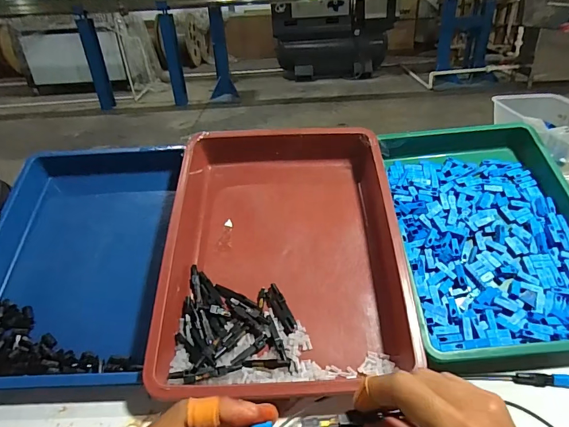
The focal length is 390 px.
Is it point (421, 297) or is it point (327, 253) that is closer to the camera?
point (421, 297)

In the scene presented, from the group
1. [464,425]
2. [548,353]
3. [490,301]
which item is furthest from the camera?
[490,301]

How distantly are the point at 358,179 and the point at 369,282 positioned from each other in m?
0.165

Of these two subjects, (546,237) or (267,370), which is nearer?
(267,370)

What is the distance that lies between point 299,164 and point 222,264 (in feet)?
0.630

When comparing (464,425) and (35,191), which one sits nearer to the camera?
(464,425)

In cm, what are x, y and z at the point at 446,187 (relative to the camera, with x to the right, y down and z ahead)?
(22.1, -3.5, 52.6)

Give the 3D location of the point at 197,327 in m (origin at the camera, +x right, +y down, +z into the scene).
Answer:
(-0.095, 0.125, 0.430)

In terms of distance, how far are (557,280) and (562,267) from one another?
0.020 metres

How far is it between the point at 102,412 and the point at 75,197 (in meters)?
0.303

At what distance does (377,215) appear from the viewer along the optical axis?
50.7cm

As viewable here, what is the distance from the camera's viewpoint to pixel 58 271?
1.635ft

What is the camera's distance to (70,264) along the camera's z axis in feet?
1.653

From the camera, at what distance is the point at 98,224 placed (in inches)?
21.32

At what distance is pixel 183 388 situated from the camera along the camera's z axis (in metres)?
0.367

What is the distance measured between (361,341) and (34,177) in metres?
0.494

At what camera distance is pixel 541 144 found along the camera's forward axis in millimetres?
526

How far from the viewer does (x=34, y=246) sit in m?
0.517

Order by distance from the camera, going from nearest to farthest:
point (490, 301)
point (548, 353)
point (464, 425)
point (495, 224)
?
point (464, 425) → point (548, 353) → point (490, 301) → point (495, 224)

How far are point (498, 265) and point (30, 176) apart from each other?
2.054ft

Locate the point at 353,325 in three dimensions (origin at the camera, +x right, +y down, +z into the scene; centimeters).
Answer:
(7.7, 12.5, 43.6)

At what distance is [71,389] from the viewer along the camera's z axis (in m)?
0.404

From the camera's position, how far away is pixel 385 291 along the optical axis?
0.451 m
